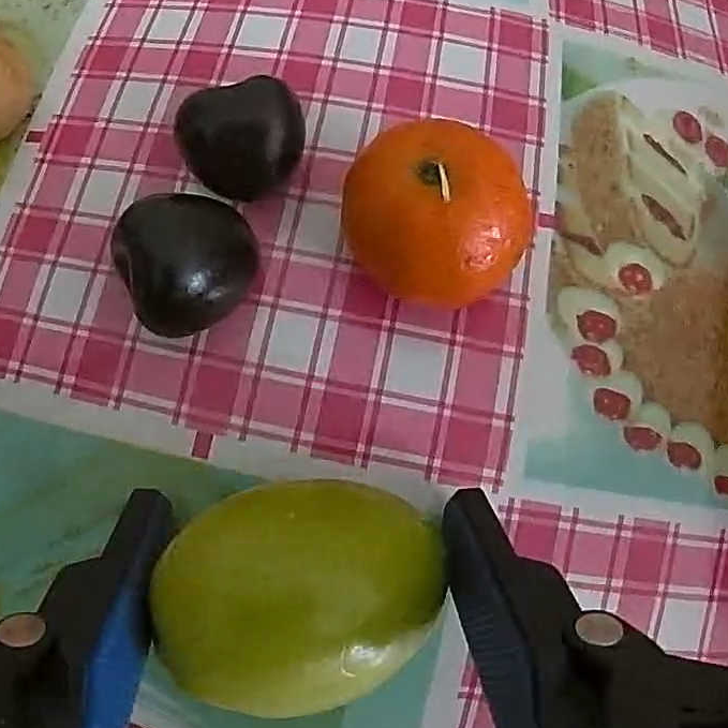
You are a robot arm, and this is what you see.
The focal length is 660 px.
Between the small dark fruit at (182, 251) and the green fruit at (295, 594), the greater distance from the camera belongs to the small dark fruit.
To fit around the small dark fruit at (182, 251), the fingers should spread 0.026 m.
